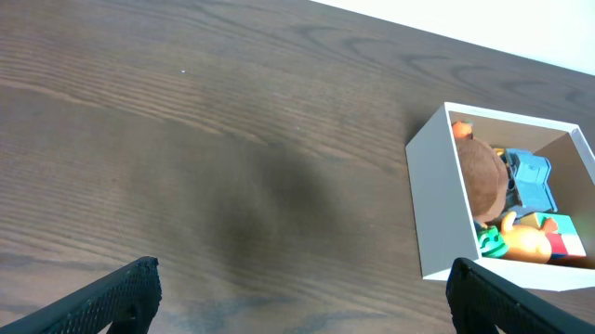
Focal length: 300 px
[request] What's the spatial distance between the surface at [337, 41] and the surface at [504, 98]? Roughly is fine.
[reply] 32 centimeters
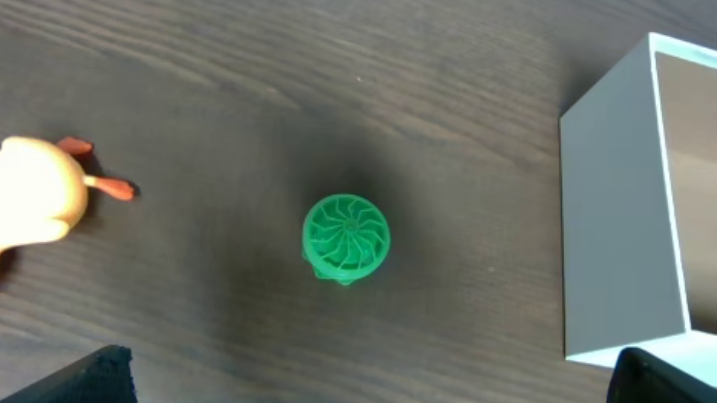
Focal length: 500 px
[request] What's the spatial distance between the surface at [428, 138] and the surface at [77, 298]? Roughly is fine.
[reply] 24 centimeters
